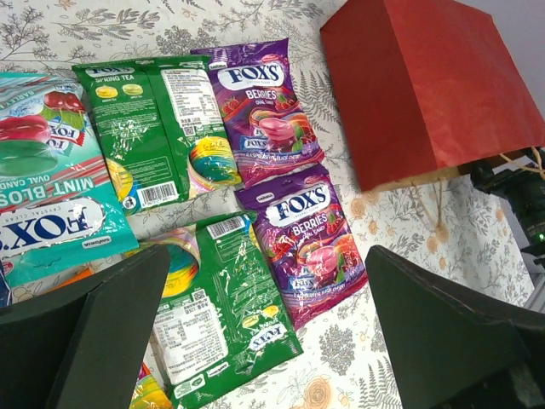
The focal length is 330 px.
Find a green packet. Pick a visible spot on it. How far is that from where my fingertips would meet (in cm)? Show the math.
Where the fingertips would meet: at (266, 250), depth ≈ 14.9 cm
Green packet: at (159, 123), depth ≈ 32.6 cm
Forward = object depth - fingertip depth = 32.6 - 14.9 = 17.7 cm
Right of the fingertips ≈ -11.0 cm
Down from the fingertips ≈ -10.2 cm
Straight-line distance = sqrt(forward^2 + right^2 + down^2) = sqrt(17.7^2 + (-11.0)^2 + (-10.2)^2) = 23.2 cm
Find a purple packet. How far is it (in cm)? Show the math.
Pixel: (303, 233)
Edge pixels: (279, 177), (335, 303)
Span in the image = sqrt((335 - 279)^2 + (303 - 177)^2) = 138 px
Real span ≈ 17.1 cm
Depth = focal length * real span / span in the image = 330 * 17.1 / 138 = 40.9 cm
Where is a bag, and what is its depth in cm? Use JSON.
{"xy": [432, 94], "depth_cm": 41.8}
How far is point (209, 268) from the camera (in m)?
0.314
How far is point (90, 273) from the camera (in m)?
0.286
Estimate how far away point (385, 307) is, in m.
0.126
